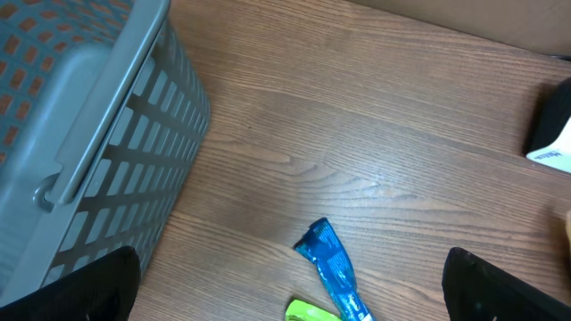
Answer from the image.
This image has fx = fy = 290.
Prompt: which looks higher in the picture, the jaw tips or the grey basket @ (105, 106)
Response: the grey basket @ (105, 106)

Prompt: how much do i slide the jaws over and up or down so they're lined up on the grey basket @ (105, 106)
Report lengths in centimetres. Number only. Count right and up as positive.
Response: -9.0, 3.4

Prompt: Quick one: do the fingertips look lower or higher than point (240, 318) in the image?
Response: higher

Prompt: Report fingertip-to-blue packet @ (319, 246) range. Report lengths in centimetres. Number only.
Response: 30.1

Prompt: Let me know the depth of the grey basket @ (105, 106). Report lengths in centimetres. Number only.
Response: 14.4

